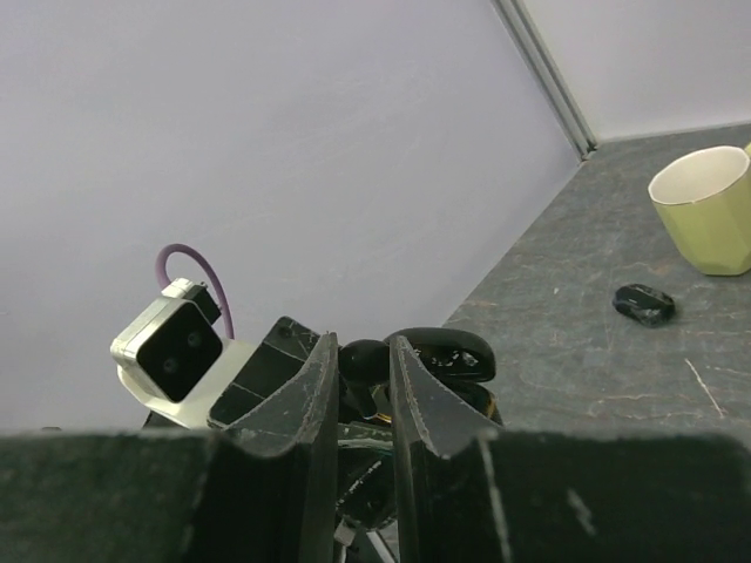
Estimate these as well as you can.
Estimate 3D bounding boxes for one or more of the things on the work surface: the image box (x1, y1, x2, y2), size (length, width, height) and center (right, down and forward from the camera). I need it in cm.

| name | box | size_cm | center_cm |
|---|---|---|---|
| black computer mouse | [613, 284, 676, 327] | [5.3, 3.8, 2.6] | [28.8, 2.8, 48.8] |

